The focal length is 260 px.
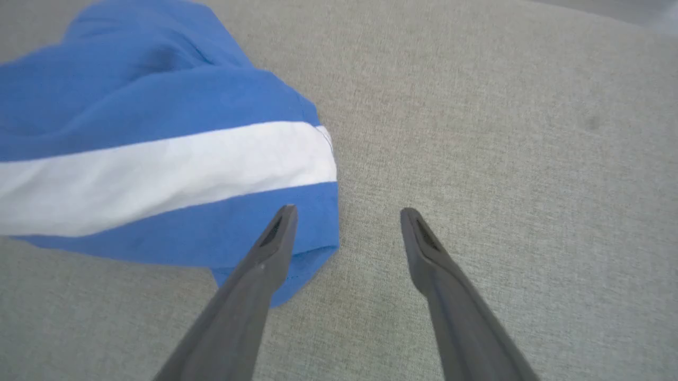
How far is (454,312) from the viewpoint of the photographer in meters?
0.07

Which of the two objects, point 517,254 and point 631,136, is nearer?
point 517,254

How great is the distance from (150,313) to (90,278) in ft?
0.16

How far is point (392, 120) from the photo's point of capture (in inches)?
7.26

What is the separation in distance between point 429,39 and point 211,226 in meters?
0.21

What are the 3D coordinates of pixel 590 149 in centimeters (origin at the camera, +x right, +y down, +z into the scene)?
(17.5, -2.8, 17.6)

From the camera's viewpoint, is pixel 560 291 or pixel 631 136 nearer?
pixel 560 291

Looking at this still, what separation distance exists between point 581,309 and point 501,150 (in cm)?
10.5

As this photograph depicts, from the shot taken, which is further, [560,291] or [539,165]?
[539,165]

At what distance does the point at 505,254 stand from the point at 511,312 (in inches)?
1.26

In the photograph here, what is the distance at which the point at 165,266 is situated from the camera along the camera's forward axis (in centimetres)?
16.1

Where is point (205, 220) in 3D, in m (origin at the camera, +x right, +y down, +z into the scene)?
(-0.069, 0.016, 0.135)

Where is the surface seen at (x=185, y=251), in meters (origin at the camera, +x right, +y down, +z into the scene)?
(-0.079, 0.032, 0.133)

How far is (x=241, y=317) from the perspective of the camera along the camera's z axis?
0.07 m

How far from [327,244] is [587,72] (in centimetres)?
24.5

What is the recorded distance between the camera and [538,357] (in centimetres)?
14.0

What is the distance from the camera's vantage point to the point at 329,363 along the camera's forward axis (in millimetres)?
143

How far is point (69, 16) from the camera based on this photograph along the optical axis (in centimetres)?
24.1

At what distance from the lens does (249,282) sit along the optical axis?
72 mm

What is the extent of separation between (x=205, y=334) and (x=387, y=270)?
0.11 m

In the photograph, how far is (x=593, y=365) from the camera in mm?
138
